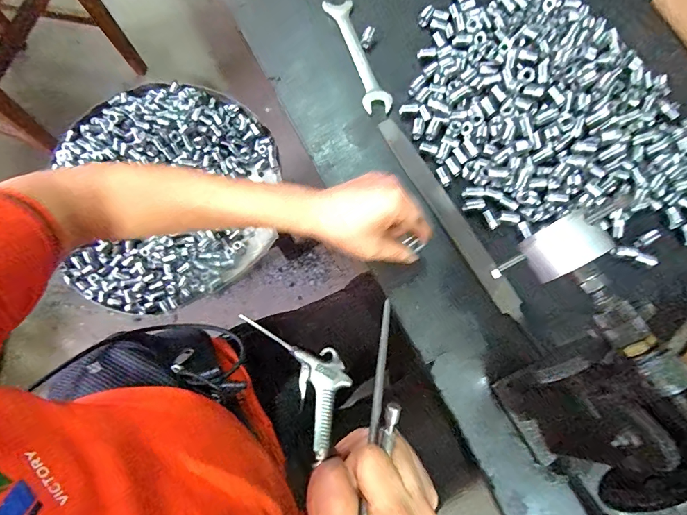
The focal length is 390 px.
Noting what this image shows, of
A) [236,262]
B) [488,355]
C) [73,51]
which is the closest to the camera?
[488,355]

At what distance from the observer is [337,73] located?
47.8 centimetres

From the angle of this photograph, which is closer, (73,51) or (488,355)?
(488,355)

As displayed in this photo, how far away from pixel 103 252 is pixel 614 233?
68.5cm

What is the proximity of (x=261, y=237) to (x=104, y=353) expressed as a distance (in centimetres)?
28.5

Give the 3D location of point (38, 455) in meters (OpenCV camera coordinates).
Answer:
(-0.163, 0.106, 0.208)

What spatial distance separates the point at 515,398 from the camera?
37.3 centimetres

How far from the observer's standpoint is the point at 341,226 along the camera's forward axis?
338 mm

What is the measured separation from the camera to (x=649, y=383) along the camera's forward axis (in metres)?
0.222

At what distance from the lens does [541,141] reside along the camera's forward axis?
40.7 centimetres

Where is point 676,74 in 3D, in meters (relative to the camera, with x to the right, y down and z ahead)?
(0.424, -0.233, 0.495)

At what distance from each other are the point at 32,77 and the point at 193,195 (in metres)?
1.257

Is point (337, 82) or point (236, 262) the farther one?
point (236, 262)

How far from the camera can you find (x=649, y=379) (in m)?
0.222

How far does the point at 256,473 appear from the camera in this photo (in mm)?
343

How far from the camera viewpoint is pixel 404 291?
0.408 meters

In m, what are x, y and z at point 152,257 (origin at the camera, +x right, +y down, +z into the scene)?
(-0.294, -0.001, 0.598)

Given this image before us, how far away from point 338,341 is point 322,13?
16.73 inches

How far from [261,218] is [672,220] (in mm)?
436

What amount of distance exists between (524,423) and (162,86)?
0.739 meters

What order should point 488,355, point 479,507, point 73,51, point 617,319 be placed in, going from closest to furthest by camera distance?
1. point 617,319
2. point 488,355
3. point 479,507
4. point 73,51

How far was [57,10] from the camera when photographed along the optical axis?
99.8 centimetres

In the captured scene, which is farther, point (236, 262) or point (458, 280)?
point (236, 262)
